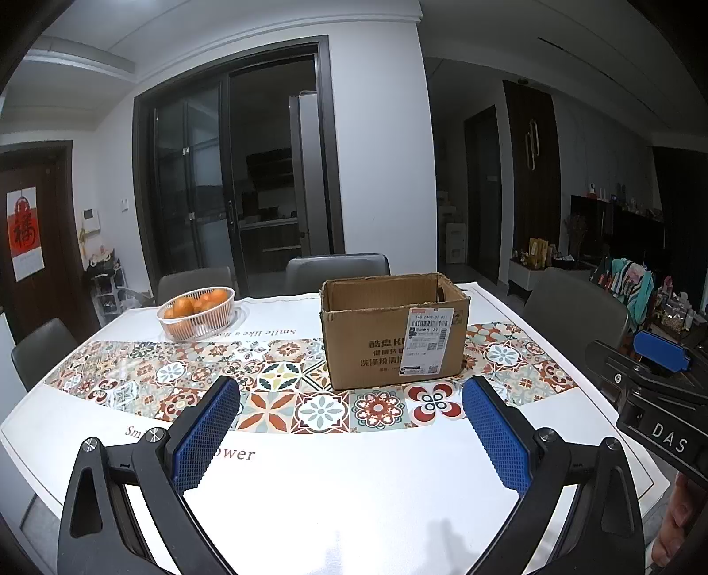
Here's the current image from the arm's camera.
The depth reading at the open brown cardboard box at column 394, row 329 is 0.404 m.
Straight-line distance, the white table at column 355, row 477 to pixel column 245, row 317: 0.592 m.
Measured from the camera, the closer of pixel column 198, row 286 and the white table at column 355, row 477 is the white table at column 355, row 477.
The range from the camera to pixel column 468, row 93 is 2.415 m.
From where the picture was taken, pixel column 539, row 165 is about 2.013 m away.
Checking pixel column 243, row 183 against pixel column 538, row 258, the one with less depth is pixel column 538, row 258.
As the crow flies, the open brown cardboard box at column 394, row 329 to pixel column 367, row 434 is 0.161 m.
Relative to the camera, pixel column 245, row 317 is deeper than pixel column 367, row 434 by 0.407 m.
